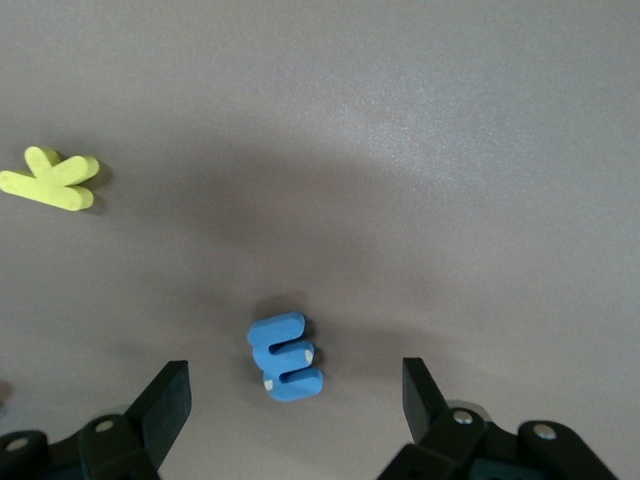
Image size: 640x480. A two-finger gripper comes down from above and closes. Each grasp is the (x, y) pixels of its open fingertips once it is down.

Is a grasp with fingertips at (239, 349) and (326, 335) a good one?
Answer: Yes

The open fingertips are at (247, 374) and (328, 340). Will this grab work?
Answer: Yes

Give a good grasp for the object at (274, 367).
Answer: [[234, 368], [339, 341]]

